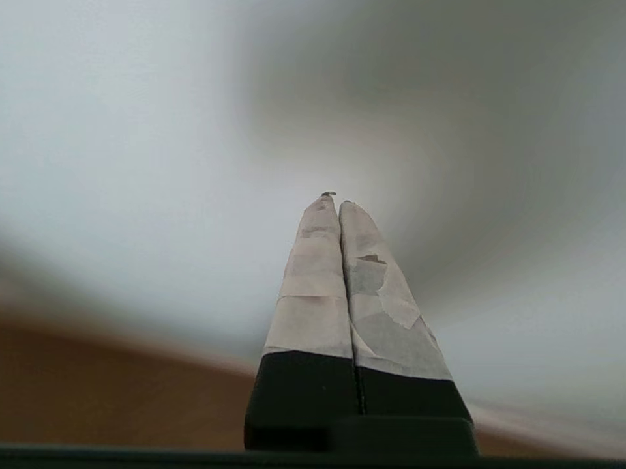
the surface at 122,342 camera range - 867 mm.
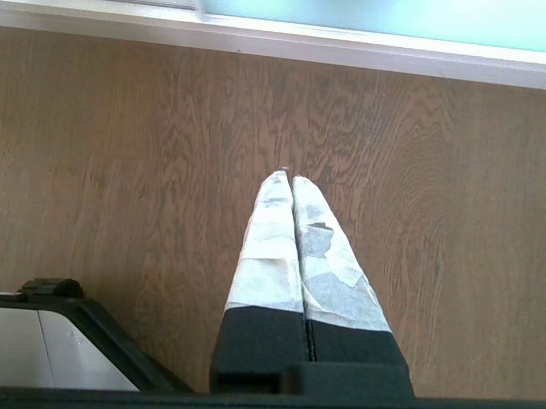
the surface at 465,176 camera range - 687 mm.
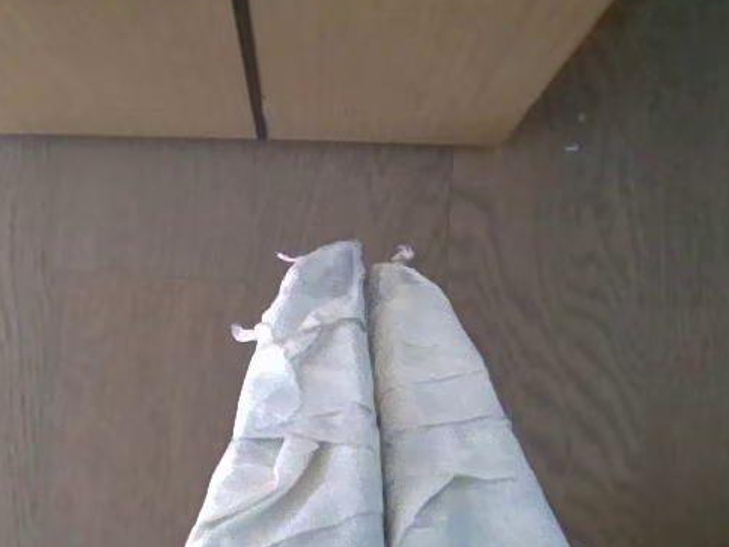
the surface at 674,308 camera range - 695 mm.
